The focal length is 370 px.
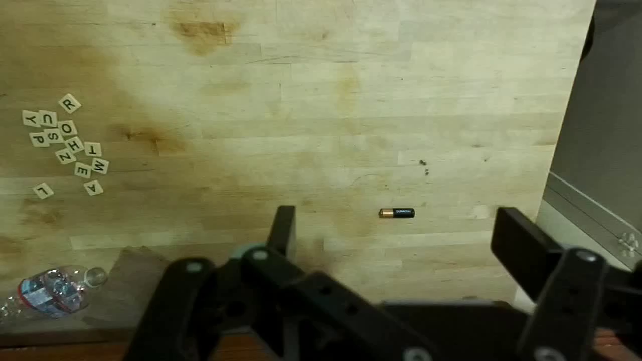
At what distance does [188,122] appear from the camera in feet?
1.54

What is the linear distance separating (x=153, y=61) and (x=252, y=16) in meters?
0.13

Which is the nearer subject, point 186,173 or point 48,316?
point 186,173

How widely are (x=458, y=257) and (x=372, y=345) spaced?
0.57 meters

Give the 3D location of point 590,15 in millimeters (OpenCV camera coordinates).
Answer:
(321, -202, 445)

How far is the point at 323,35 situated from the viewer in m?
0.44

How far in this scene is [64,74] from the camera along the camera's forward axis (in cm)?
43.6

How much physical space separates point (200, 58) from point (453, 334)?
1.427 ft

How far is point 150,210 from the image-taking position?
1.709 feet

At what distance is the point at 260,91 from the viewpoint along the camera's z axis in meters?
0.46

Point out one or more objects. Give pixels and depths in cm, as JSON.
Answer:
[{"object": "battery", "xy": [397, 213], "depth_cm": 54.8}, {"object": "tiles", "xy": [74, 144], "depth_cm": 47.1}]

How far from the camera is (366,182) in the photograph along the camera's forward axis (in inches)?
20.63

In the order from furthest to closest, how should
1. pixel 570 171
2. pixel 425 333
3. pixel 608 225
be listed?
pixel 570 171, pixel 608 225, pixel 425 333

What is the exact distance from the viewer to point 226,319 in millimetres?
113

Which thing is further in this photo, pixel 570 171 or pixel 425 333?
pixel 570 171

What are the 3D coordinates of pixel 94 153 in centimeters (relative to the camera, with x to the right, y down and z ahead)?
(-29.8, -3.7, 47.8)

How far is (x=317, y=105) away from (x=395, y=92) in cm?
10.1

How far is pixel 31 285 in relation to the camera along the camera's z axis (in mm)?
528
